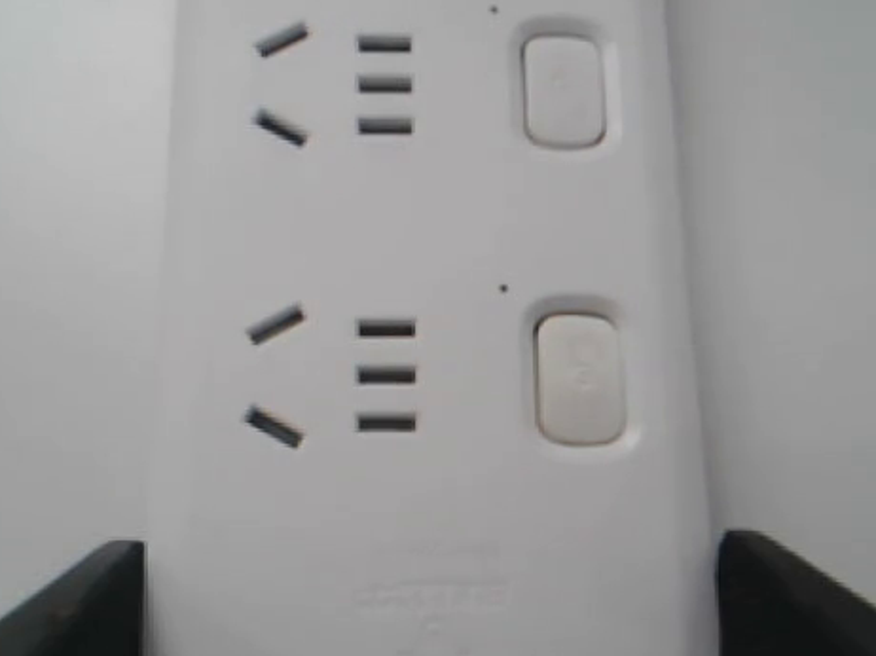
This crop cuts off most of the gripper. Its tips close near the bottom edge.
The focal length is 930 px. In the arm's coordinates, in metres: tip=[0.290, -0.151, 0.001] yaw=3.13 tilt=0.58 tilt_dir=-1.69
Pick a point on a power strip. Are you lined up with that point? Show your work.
Power strip: at (433, 548)
Spot straight below the gripper: (436, 642)
Gap right in the image ≈ -0.002 m
Gap up in the image ≈ 0.011 m
Image right, in the arm's axes = (cos(yaw), sin(yaw)) = (cos(3.13), sin(3.13)) = (-1.000, 0.012)
Image up, in the arm's axes = (-sin(yaw), cos(yaw)) = (-0.012, -1.000)
Move = gap right · image right + gap up · image up = -0.002 · (-1.000, 0.012) + 0.011 · (-0.012, -1.000) = (0.002, -0.011) m
Goal = tip + move = (0.290, -0.151) + (0.002, -0.011) = (0.292, -0.162) m
Distance to move = √(0.002² + (-0.011)²) = 0.011 m
Lined up (within 0.02 m)? 0.011 < 0.02, so yes
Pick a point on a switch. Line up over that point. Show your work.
Switch: at (581, 378)
Spot straight below the gripper: (436, 642)
Gap right in the image ≈ 0.017 m
Gap up in the image ≈ 0.032 m
Image right, in the arm's axes = (cos(yaw), sin(yaw)) = (cos(3.13), sin(3.13)) = (-1.000, 0.012)
Image up, in the arm's axes = (-sin(yaw), cos(yaw)) = (-0.012, -1.000)
Move = gap right · image right + gap up · image up = 0.017 · (-1.000, 0.012) + 0.032 · (-0.012, -1.000) = (-0.017, -0.032) m
Goal = tip + move = (0.290, -0.151) + (-0.017, -0.032) = (0.273, -0.183) m
Distance to move = √((-0.017)² + (-0.032)²) = 0.036 m
Already lined up (within 0.02 m)? 0.036 ≥ 0.02, so no
